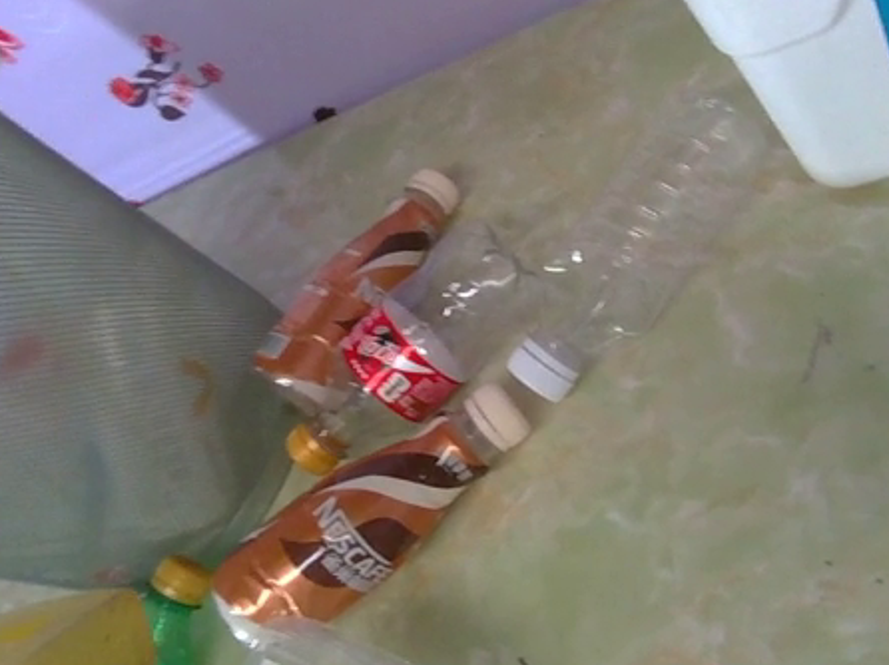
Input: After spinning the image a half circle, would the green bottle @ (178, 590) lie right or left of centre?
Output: right
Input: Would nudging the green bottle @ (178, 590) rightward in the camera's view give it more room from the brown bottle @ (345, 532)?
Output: no
